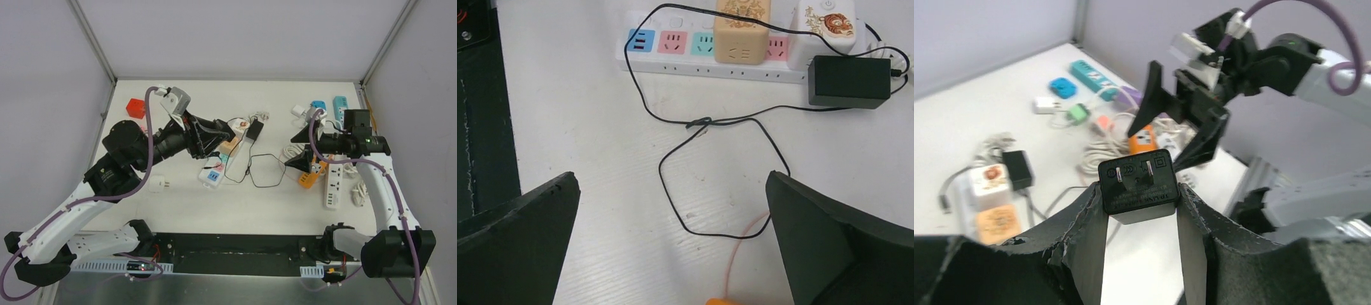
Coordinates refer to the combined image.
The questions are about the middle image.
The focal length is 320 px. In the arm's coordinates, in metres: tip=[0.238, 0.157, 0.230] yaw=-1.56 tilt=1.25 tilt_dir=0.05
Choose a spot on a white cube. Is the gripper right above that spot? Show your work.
White cube: pixel (826, 17)
Spot straight below the gripper: (700, 228)
Offset right in the image ≈ 0.135 m
Offset up in the image ≈ 0.192 m
Image right, in the arm's axes = (cos(yaw), sin(yaw)) = (cos(-1.56), sin(-1.56)) = (0.011, -1.000)
Image up, in the arm's axes = (-sin(yaw), cos(yaw)) = (1.000, 0.011)
Move = offset right × image right + offset up × image up = 0.135 × (0.011, -1.000) + 0.192 × (1.000, 0.011) = (0.193, -0.133) m
Target = tip + move = (0.238, 0.157) + (0.193, -0.133) = (0.431, 0.024) m
Length of the move = √(0.193² + (-0.133)²) = 0.234 m
Lined up (within 0.02 m)? 0.234 ≥ 0.02, so no
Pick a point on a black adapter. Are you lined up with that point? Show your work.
Black adapter: pixel (850, 81)
Spot straight below the gripper: (700, 228)
Offset right in the image ≈ 0.156 m
Offset up in the image ≈ 0.133 m
Image right, in the arm's axes = (cos(yaw), sin(yaw)) = (cos(-1.56), sin(-1.56)) = (0.011, -1.000)
Image up, in the arm's axes = (-sin(yaw), cos(yaw)) = (1.000, 0.011)
Move = offset right × image right + offset up × image up = 0.156 × (0.011, -1.000) + 0.133 × (1.000, 0.011) = (0.135, -0.155) m
Target = tip + move = (0.238, 0.157) + (0.135, -0.155) = (0.373, 0.002) m
Length of the move = √(0.135² + (-0.155)²) = 0.206 m
Lined up (within 0.02 m)? 0.206 ≥ 0.02, so no
